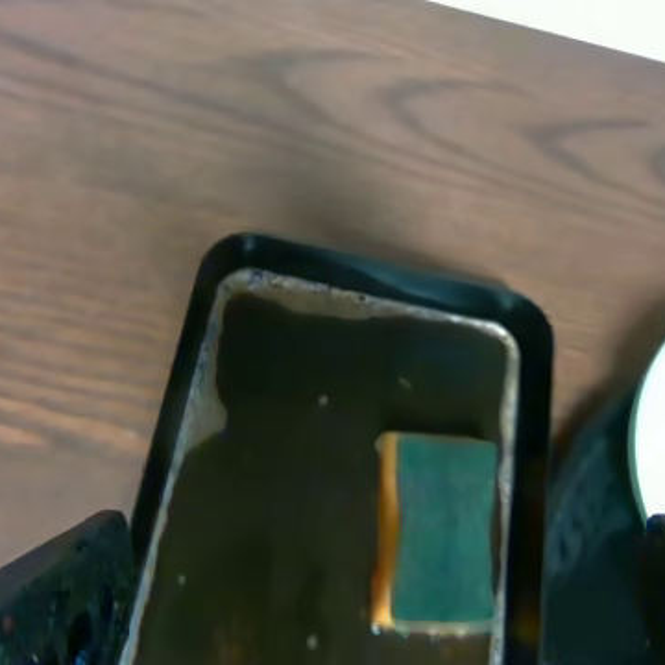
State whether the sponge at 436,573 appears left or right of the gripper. I'd say right.
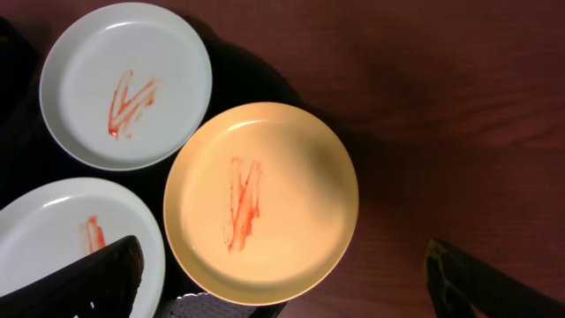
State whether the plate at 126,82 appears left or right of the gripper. I'd say left.
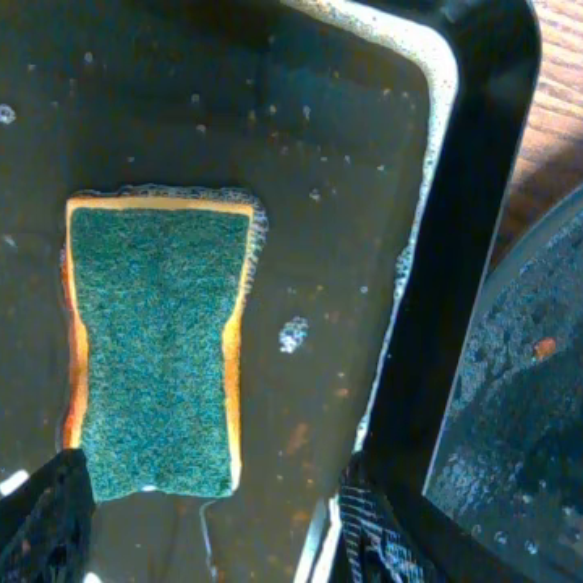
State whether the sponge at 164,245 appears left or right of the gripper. I'd say left.
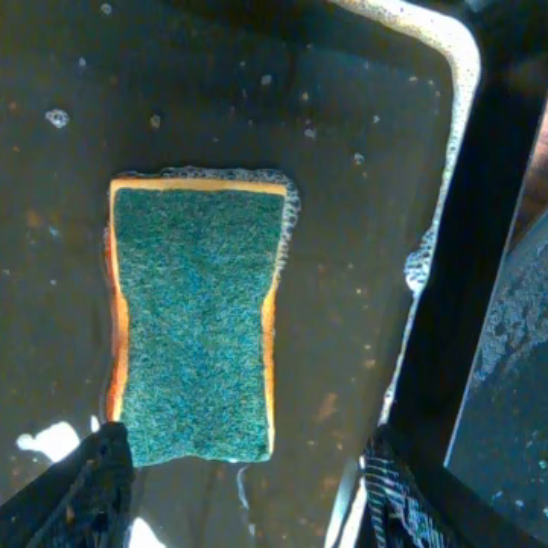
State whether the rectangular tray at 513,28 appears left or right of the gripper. I'd say right.
